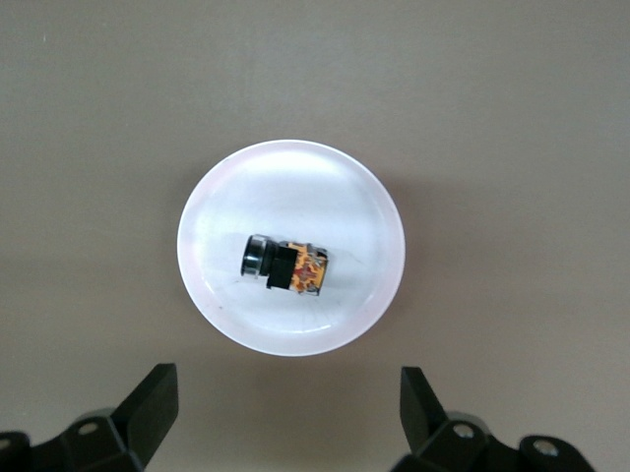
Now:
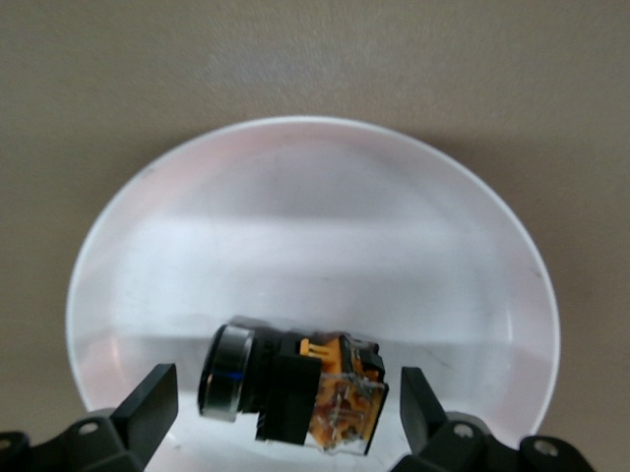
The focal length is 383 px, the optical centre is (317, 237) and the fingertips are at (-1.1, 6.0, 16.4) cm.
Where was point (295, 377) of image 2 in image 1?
[285, 254]
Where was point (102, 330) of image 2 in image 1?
[189, 239]
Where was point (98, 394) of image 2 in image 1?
[186, 271]
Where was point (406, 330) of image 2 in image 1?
[340, 245]
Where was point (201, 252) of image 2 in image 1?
[241, 201]
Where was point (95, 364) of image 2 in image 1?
[185, 255]
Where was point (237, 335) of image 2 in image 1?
[258, 240]
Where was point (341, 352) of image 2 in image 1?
[307, 248]
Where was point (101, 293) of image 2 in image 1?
[191, 220]
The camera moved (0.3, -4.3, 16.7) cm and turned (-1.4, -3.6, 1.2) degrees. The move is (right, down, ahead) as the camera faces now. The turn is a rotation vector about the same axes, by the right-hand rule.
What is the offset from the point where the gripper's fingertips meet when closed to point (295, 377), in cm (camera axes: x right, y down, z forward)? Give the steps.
Match in image 1: (285, 254)
Lens distortion: small
Corrected for the turn = (285, 254) rotated by (1.4, 3.6, -1.2) degrees = (309, 245)
Shift in y = 245 − 377 = -132 px
Pixels from centre = 245 − 237 = 8 px
Depth = (focal length × move down − pixels from centre × move ahead) / shift = (383 × (-4.3) − 8 × 16.7) / (-132) = (-1646.9 − 133.6) / (-132) = -1780.5 / (-132) = 13.5 cm
Right of the camera = (x − centre x) × depth / focal length = (295 − 317) × 13.5 / 383 = -0.8 cm
Down from the camera = (y − centre y) × depth / focal length = (377 − 237) × 13.5 / 383 = 4.9 cm
Offset = (right, down, depth) − fingertips = (-0.8, 4.9, 13.5) − (-1.1, 6.0, 16.4) = (0.3, -1.1, -2.9) cm
Between the fingers? maybe
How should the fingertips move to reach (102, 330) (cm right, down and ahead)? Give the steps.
Match in image 1: (189, 239)
Lens distortion: small
Corrected for the turn = (189, 239) rotated by (1.4, 3.6, -1.2) degrees = (215, 232)
Shift in x = 215 − 102 = 113 px
Pixels from centre = 215 − 317 = -102 px
Depth = (focal length × move right − pixels from centre × move ahead) / shift = (383 × 0.3 − (-102) × 16.7) / 113 = (114.9 − (-1703.4)) / 113 = 1818.3 / 113 = 16.1 cm
Right of the camera = (x − centre x) × depth / focal length = (102 − 317) × 16.1 / 383 = -9.0 cm
Down from the camera = (y − centre y) × depth / focal length = (330 − 237) × 16.1 / 383 = 3.9 cm
Offset = (right, down, depth) − fingertips = (-9.0, 3.9, 16.1) − (-1.1, 6.0, 16.4) = (-7.9, -2.1, -0.3) cm
Between the fingers? no
